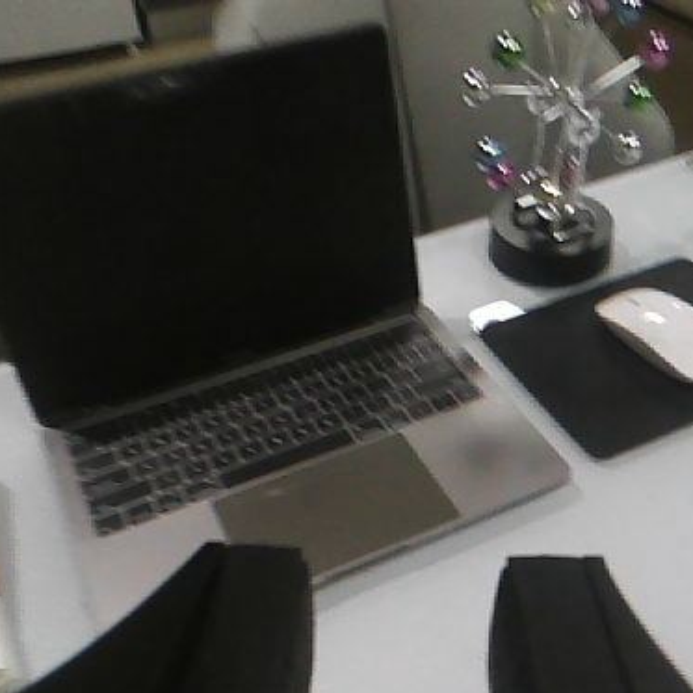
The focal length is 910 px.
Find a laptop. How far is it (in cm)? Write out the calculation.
Position in the image: (188, 233)
Opposite edges: (153, 69), (344, 571)
Span in pixels = sqrt((344 - 153)^2 + (571 - 69)^2) = 537 px
Actual span: about 32.5 cm
Distance from the camera = focal length * actual span / span in pixels = 910 * 32.5 / 537 = 55.1 cm
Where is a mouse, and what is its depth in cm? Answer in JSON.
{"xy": [666, 329], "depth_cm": 67.2}
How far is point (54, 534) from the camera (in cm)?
57.2
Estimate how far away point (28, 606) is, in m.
0.53
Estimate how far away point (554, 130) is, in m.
0.83
